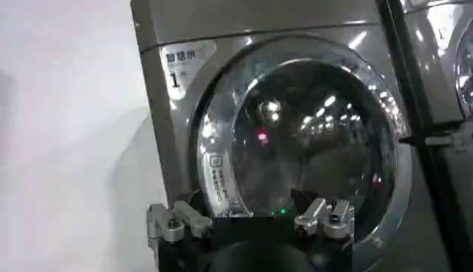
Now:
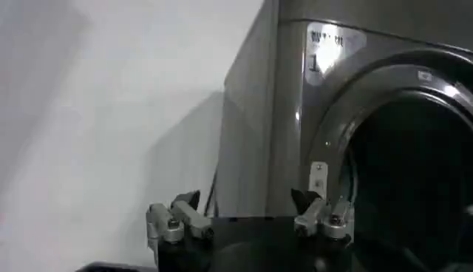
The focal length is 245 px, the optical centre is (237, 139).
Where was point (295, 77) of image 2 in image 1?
[163, 97]
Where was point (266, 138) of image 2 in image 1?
[157, 152]
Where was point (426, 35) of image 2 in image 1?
[271, 21]
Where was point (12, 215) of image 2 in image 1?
out of view
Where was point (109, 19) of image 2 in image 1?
[30, 71]
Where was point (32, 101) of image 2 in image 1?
out of view
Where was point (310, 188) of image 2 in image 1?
[198, 183]
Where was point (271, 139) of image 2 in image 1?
[159, 153]
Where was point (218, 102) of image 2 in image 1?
hidden
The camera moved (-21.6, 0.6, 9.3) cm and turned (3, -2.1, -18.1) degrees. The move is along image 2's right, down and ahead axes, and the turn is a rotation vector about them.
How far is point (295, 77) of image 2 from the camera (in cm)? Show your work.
Match in image 1: (163, 97)
Lens distortion: small
Corrected for the turn = (163, 97) rotated by (-3, 2.1, 18.1) degrees = (188, 91)
Parallax in x = 188 - 295 = -107 px
Pixels from centre = 188 - 237 = -49 px
Depth = (focal length * move right - pixels from centre * move ahead) / parallax = (245 * (-21.6) - (-49) * 9.3) / (-107) = (-5292 - (-455.7)) / (-107) = -4836.3 / (-107) = 45.2 cm
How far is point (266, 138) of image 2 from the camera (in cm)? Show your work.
Match in image 1: (157, 152)
Lens distortion: small
Corrected for the turn = (157, 152) rotated by (-3, 2.1, 18.1) degrees = (165, 141)
Parallax in x = 165 - 266 = -101 px
Pixels from centre = 165 - 237 = -72 px
Depth = (focal length * move right - pixels from centre * move ahead) / parallax = (245 * (-21.6) - (-72) * 9.3) / (-101) = (-5292 - (-669.6)) / (-101) = -4622.4 / (-101) = 45.8 cm
